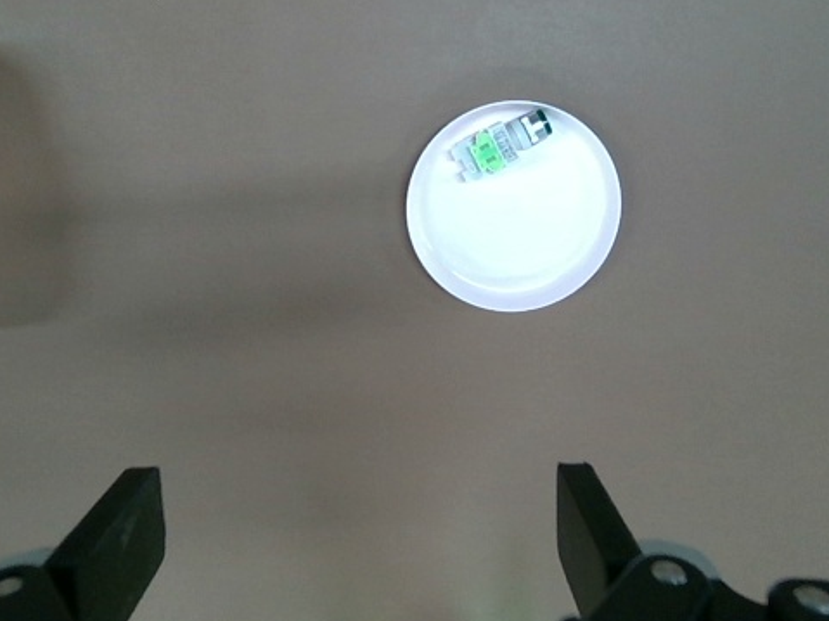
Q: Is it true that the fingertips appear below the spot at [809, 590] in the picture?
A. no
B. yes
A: A.
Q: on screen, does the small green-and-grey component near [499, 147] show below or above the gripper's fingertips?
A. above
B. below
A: A.
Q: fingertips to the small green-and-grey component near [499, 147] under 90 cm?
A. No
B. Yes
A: B.
